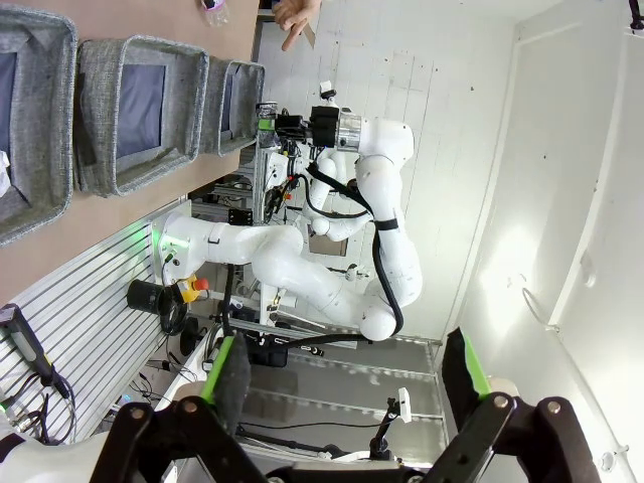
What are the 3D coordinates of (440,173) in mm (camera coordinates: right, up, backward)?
(1199, 794, -3688)

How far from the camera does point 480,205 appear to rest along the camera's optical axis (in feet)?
12.225

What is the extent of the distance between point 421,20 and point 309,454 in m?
3.890

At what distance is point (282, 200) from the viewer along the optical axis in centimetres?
235.2

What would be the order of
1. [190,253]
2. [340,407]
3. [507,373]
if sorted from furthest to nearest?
1. [340,407]
2. [507,373]
3. [190,253]

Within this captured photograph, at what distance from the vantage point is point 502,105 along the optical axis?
11.109 ft

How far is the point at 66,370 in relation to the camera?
0.606 meters

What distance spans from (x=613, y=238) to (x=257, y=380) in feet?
10.460

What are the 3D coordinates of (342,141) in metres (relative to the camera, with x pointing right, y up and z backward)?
(0.035, 0.236, -0.780)

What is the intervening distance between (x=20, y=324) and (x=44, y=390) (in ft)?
0.566

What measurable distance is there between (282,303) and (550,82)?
2.842 meters

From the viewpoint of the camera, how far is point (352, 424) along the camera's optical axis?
3057mm

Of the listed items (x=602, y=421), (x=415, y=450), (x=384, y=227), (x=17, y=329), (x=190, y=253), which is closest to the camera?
(x=17, y=329)

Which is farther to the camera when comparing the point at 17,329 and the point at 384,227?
the point at 384,227

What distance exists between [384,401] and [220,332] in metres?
2.537

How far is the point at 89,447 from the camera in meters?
0.328

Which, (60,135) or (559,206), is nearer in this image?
(60,135)

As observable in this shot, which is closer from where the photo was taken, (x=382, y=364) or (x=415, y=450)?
(x=415, y=450)

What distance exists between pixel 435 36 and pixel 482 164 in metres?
1.459

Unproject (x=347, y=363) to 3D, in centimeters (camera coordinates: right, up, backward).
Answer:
(22.1, -121.7, -373.4)

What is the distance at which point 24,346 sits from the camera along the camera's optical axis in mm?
448

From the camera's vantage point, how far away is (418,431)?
3106 mm

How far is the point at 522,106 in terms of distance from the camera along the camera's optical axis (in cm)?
304.1
